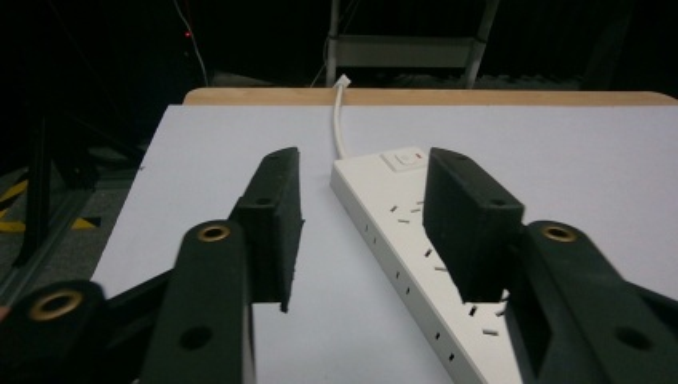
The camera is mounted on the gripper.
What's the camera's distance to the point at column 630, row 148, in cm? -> The depth is 41.2 cm.
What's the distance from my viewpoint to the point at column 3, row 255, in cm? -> Somewhere near 108.7 cm.
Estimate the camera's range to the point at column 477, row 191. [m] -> About 0.083 m from the camera.
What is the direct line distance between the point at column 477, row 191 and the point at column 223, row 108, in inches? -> It's about 15.2 in.
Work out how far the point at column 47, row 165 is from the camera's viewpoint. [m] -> Approximately 1.177 m.
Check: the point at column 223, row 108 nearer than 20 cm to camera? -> Nope
